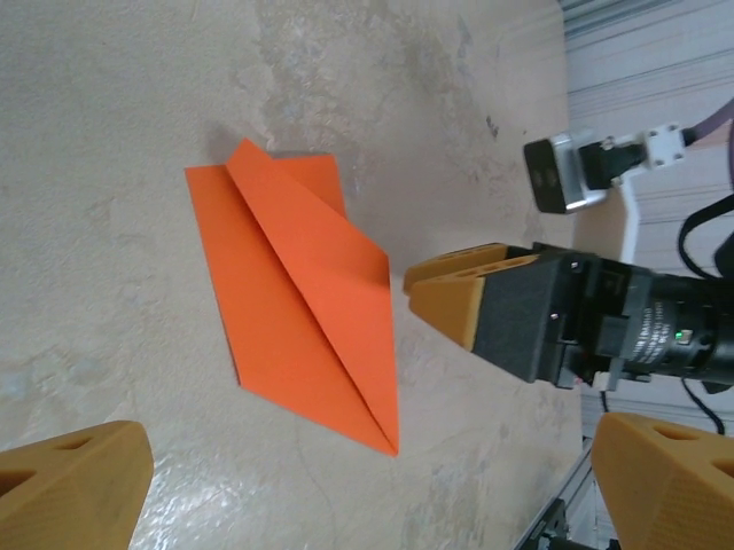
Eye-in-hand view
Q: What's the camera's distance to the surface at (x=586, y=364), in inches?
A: 8.5 in
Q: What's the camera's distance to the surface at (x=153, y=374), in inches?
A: 6.9 in
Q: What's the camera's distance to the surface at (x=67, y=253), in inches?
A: 6.0 in
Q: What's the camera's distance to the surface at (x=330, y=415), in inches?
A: 9.9 in
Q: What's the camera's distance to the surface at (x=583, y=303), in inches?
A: 8.2 in
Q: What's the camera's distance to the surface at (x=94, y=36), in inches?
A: 6.4 in
